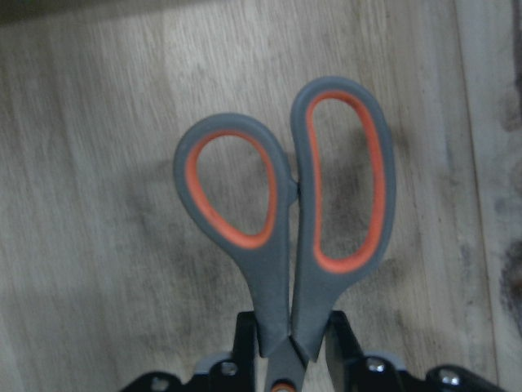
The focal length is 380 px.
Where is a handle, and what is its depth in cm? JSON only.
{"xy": [323, 277], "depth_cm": 13.9}
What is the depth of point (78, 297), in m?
0.184
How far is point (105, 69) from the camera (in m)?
0.169
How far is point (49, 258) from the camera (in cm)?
18.2
